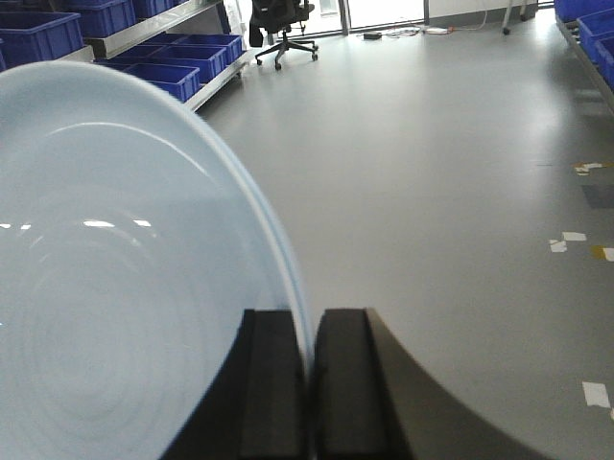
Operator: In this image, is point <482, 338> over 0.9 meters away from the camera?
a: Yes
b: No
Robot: a
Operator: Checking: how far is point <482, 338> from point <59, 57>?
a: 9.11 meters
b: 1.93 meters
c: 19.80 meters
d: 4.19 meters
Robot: b
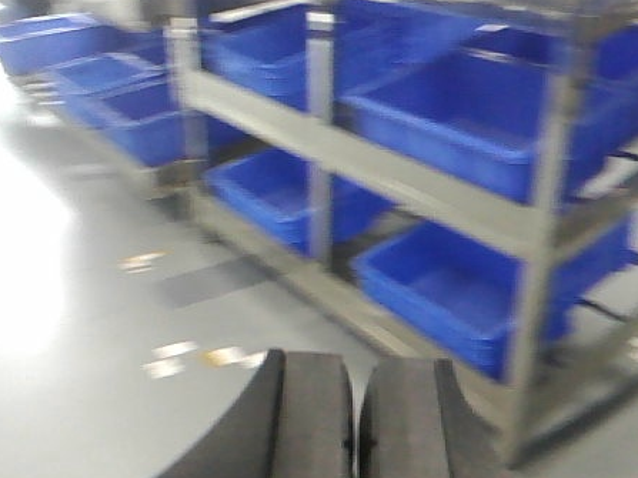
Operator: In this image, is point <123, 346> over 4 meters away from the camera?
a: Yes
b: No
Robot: b
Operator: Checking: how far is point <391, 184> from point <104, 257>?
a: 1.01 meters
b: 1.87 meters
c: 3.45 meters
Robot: a
